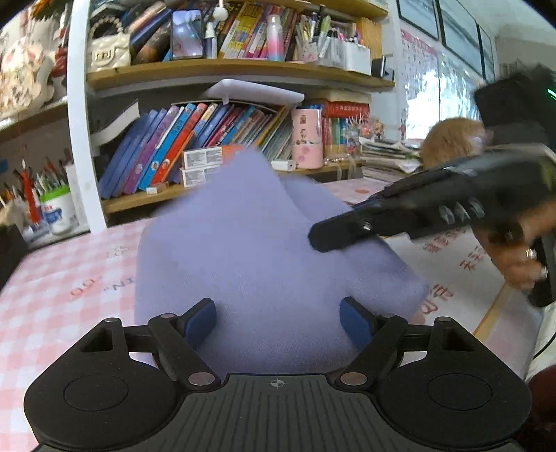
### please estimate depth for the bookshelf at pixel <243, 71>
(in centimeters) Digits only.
54.1

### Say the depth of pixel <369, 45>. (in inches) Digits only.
25.8

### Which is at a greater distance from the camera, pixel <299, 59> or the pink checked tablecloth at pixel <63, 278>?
pixel <299, 59>

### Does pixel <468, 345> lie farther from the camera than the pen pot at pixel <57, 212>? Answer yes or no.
No.

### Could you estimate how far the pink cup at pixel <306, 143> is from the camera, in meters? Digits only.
0.637

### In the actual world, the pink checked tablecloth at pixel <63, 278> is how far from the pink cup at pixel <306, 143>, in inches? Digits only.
24.0

